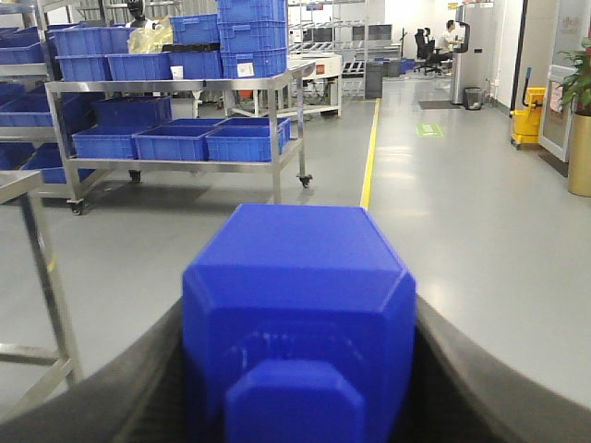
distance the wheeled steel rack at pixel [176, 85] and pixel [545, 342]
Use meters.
2.20m

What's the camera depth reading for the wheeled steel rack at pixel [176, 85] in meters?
2.62m

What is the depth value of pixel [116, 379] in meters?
0.08m

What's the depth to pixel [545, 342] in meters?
1.71m

